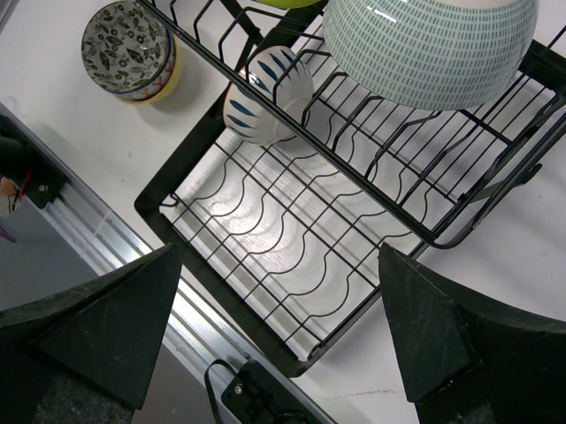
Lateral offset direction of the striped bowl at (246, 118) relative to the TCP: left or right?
Left

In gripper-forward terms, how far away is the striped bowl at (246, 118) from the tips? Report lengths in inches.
Around 8.8 inches

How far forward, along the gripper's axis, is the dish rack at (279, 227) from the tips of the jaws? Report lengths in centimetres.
Around 17.8 centimetres

